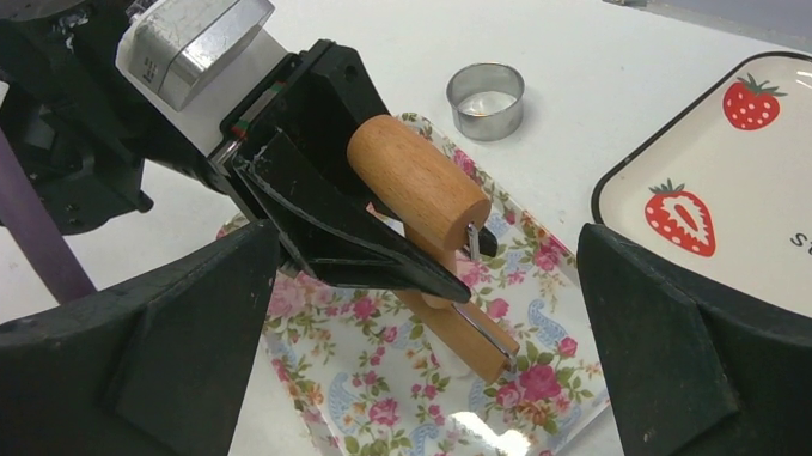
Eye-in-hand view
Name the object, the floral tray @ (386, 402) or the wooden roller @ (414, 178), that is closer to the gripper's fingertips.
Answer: The wooden roller
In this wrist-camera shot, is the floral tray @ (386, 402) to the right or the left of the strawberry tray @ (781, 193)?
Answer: Left
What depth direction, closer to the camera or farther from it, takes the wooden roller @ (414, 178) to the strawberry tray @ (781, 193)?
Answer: Farther
